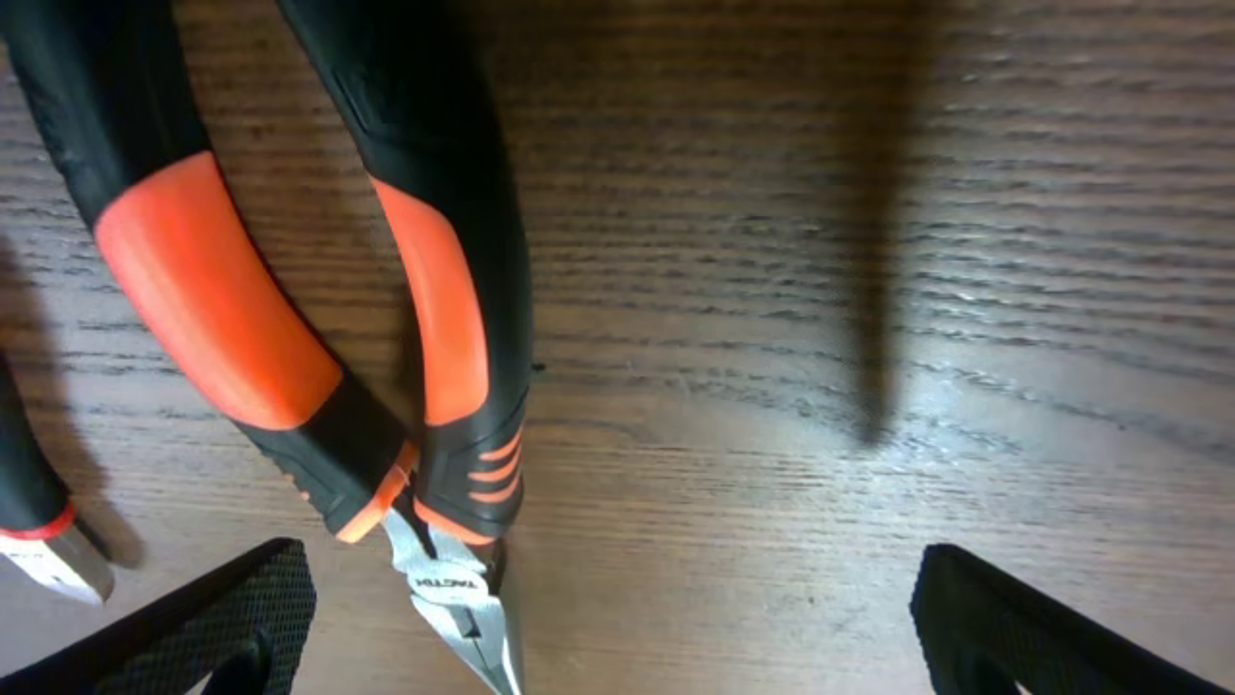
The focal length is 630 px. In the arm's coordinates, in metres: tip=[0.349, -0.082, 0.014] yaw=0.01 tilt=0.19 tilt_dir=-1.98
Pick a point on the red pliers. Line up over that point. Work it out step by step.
Red pliers: at (97, 56)
Going straight down, the gripper lands at: (622, 463)
Gap right in the image: about -0.057 m
Gap up in the image: about 0.070 m
Image right, in the arm's axes = (cos(yaw), sin(yaw)) = (cos(0.01), sin(0.01)) = (1.000, 0.010)
Image up, in the arm's axes = (-sin(yaw), cos(yaw)) = (-0.010, 1.000)
Move = gap right * image right + gap up * image up = -0.057 * (1.000, 0.010) + 0.070 * (-0.010, 1.000) = (-0.058, 0.069) m
Goal = tip + move = (0.349, -0.082) + (-0.058, 0.069) = (0.291, -0.013) m
Distance to move = sqrt((-0.058)^2 + 0.069^2) = 0.090 m
Lined up to begin with (within 0.02 m)? 0.090 >= 0.02, so no
